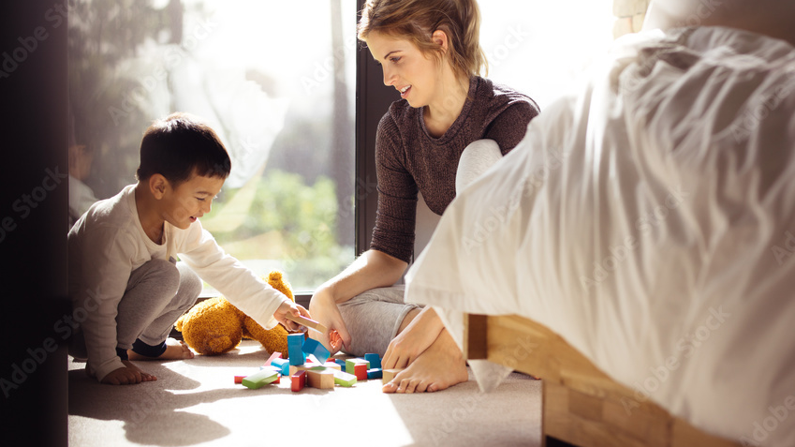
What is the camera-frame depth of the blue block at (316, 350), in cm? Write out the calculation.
Edge pixels: (303, 342), (329, 356)
True size across the view ≈ 7.1 cm
Size in pixels = √((329 − 303)² + (356 − 342)²) = 30 px
Focal length ≈ 730 px
Distance = focal length × true size ÷ size in pixels = 730 × 7.1 ÷ 30 = 172.8 cm
